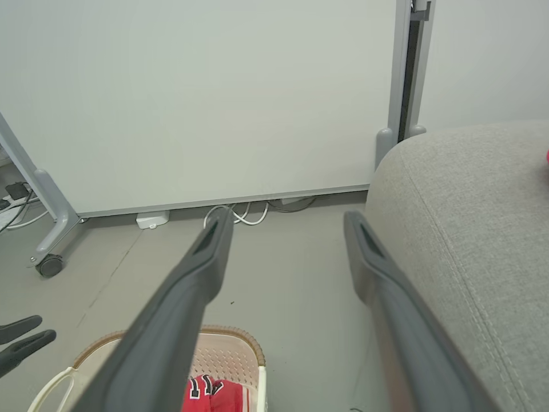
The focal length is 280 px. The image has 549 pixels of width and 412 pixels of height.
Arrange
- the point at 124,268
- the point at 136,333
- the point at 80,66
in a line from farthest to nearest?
the point at 124,268 → the point at 80,66 → the point at 136,333

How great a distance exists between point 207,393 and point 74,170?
2.392 ft

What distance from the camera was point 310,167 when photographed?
756 millimetres

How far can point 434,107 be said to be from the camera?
639 millimetres

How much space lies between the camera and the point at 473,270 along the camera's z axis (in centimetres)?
21.5

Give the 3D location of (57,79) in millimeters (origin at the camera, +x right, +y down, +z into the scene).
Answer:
(-501, -291, 653)

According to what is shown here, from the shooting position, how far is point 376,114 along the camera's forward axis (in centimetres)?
65.8

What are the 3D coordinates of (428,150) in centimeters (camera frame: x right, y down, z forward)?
(20.8, -7.6, 36.5)

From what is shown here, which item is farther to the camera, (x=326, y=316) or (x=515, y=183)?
(x=326, y=316)

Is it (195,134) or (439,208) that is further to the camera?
(195,134)

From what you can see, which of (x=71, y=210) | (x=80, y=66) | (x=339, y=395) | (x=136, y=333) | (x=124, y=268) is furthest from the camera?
(x=71, y=210)

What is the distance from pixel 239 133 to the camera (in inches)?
27.91

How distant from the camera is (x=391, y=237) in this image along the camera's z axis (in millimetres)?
339

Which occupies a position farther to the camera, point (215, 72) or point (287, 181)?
point (287, 181)

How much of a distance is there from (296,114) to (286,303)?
437 millimetres

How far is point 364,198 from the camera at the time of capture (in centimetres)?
86.2

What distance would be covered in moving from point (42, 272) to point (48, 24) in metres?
0.614

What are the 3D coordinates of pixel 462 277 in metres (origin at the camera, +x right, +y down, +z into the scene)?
(0.153, 0.059, 0.218)

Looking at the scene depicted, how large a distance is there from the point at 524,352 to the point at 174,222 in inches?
35.37

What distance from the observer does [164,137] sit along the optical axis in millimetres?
728

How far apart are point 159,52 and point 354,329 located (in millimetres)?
704

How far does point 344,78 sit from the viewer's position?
61.2cm

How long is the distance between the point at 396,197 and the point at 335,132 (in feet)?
1.249
